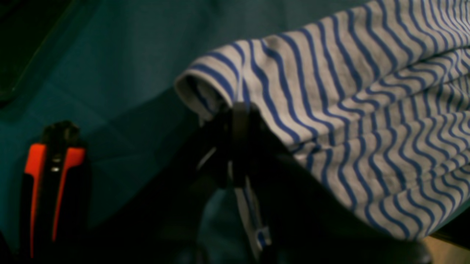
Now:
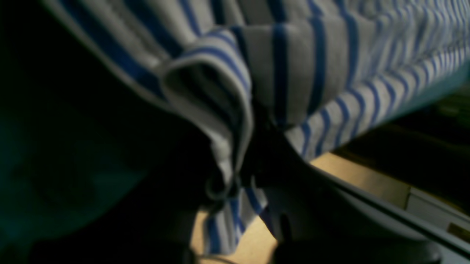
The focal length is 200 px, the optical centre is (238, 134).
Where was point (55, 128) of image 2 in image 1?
[241, 248]
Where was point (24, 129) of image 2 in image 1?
[230, 250]
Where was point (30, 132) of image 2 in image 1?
[232, 251]
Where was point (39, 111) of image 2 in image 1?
[236, 241]
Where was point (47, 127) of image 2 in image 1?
[238, 248]
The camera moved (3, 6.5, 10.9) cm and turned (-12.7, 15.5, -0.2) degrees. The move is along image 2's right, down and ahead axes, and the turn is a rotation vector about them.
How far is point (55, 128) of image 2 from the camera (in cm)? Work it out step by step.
In image 1: (241, 248)
Lens distortion: small
Corrected for the turn = (241, 248) rotated by (12.7, -15.5, 0.2) degrees = (188, 197)
Shift in x = 188 - 55 = 133 px
Pixels from centre = 188 - 238 = -50 px
Depth = (focal length * move right - pixels from centre * move ahead) / shift = (200 * 3 - (-50) * 10.9) / 133 = (600 - (-545)) / 133 = 1145 / 133 = 8.6 cm
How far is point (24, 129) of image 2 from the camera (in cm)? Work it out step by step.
In image 1: (230, 250)
Lens distortion: too large to triangulate
Depth ~ 8.0 cm
